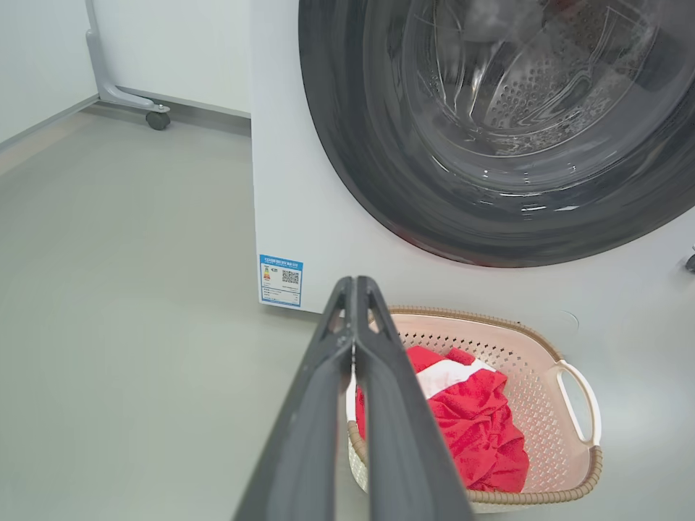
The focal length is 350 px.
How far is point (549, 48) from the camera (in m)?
0.370
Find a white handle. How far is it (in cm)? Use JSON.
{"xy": [564, 366], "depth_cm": 46.6}
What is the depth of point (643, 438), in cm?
59.6
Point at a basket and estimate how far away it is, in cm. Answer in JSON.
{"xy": [503, 342], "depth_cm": 52.2}
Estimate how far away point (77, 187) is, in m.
0.763
